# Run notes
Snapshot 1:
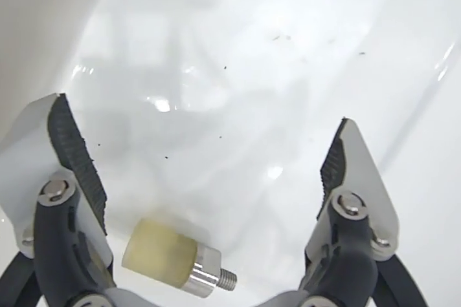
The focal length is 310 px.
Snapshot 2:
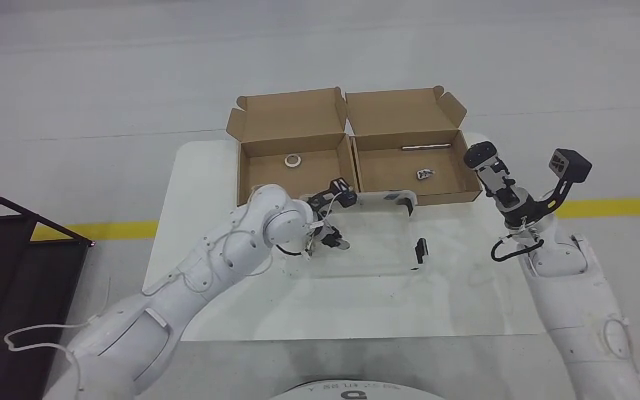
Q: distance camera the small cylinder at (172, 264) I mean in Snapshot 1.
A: About 15.7 cm
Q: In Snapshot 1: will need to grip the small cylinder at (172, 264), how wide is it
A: About 2.6 cm
